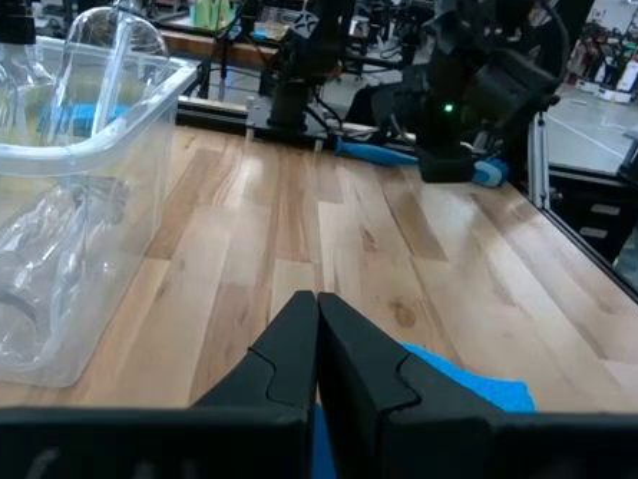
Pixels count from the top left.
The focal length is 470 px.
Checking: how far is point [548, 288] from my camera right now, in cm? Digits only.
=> 50.3
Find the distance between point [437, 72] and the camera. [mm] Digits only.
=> 518
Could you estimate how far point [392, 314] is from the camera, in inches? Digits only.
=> 15.8
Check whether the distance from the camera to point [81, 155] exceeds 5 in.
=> yes
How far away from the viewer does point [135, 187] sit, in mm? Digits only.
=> 318
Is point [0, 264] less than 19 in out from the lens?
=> yes
